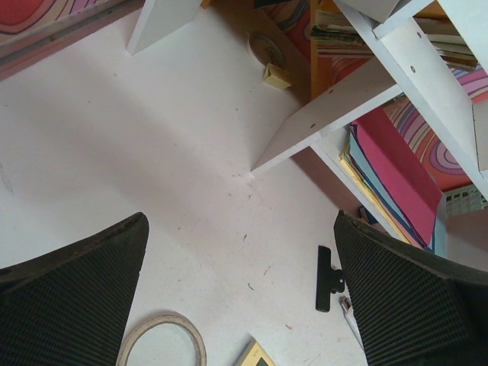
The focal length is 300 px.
Q1. How far forward of the tool tip is the bookshelf at (407, 66), along the tool axis, in centimetres?
A1. 18.7

Q2. Align with the bookshelf at (407, 66): left or right?
A2. right

